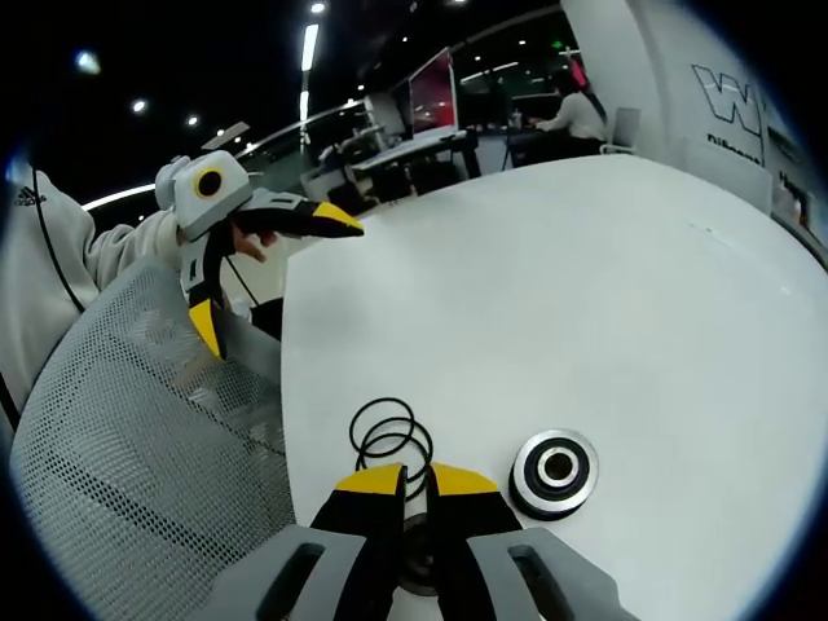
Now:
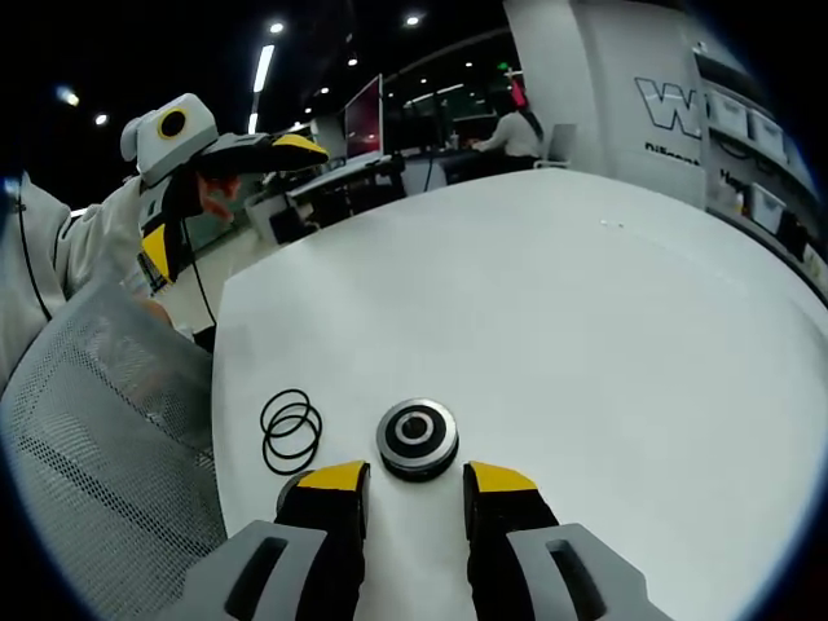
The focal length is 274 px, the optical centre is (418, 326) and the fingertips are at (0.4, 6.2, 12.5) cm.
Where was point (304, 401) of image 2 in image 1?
[407, 415]
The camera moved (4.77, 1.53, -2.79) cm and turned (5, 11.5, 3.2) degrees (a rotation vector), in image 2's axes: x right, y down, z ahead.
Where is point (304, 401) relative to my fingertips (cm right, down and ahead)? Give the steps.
Same point in image 1: (407, 415)
Lens distortion: too large to triangulate
Depth by eye ≈ 18.3 cm
Right of the camera ≈ -8.3 cm
Down from the camera ≈ 5.5 cm
From the fingertips = (right, down, depth) - fingertips = (-8.3, 5.5, 18.3) - (0.4, 6.2, 12.5) = (-8.7, -0.7, 5.8) cm
If I closed now, would that point be between the fingertips? no
